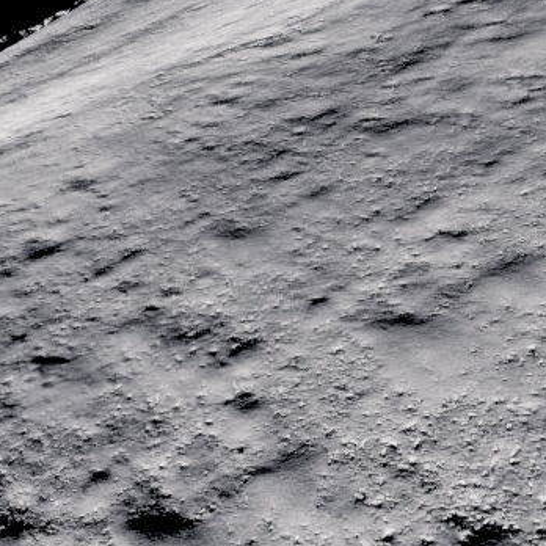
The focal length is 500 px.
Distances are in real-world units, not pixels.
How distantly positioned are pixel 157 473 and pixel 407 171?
23.1ft

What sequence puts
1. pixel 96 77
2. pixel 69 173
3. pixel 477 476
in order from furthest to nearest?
1. pixel 96 77
2. pixel 69 173
3. pixel 477 476

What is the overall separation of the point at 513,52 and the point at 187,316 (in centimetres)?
947

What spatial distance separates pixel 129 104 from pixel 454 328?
15766 mm

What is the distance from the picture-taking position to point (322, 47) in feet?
53.9

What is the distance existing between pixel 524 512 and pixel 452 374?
5.99ft

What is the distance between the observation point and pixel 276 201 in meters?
10.4

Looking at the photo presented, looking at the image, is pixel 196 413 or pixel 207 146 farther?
pixel 207 146

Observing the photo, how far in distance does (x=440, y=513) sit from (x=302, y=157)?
327 inches

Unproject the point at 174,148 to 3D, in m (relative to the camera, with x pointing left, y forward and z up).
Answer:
(2.65, 13.95, 3.22)

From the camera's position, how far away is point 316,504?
5.28 m

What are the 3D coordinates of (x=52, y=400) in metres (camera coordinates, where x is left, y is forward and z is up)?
(3.59, 7.79, -2.10)

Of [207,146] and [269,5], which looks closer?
[207,146]

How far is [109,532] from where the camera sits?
5712mm

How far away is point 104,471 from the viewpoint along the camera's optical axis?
648 centimetres

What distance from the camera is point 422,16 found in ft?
51.4

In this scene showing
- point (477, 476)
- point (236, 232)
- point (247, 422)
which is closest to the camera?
point (477, 476)

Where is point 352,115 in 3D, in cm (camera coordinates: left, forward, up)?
(-179, 1230, 350)

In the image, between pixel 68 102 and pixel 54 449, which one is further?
pixel 68 102

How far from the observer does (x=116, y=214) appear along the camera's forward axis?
474 inches

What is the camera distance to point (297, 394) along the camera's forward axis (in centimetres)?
658

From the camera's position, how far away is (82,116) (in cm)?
1966

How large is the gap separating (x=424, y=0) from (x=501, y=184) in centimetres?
1022
